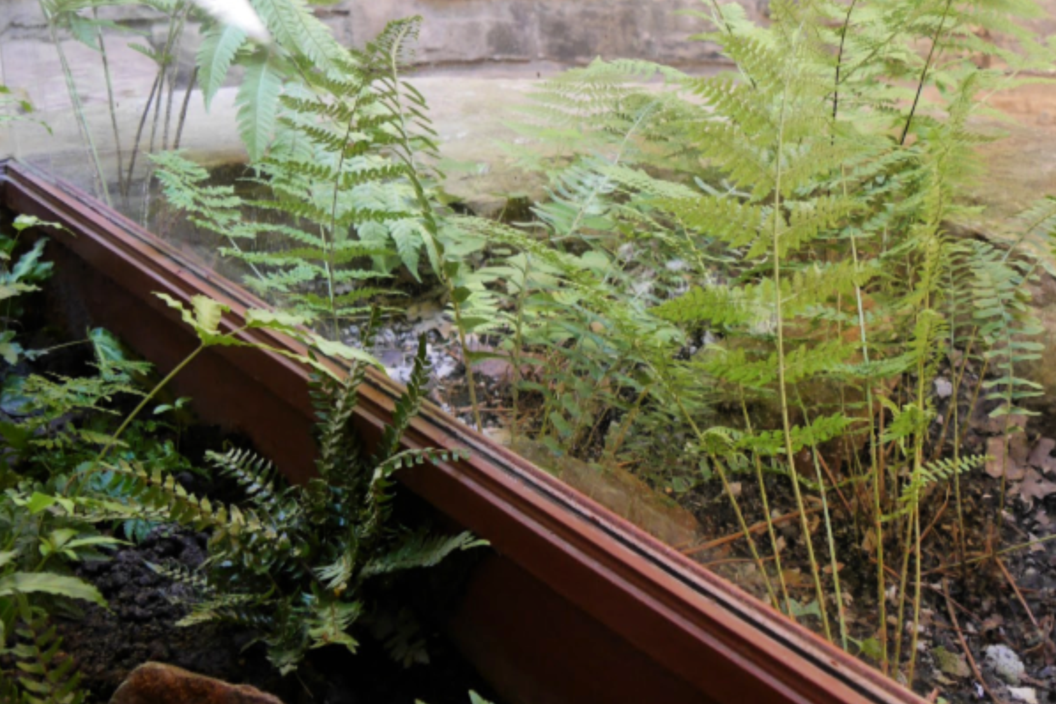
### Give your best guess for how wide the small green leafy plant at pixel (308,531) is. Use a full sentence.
For the small green leafy plant at pixel (308,531), the width is 0.28 metres.

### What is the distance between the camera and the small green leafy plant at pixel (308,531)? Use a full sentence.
The small green leafy plant at pixel (308,531) is at a depth of 1.27 metres.

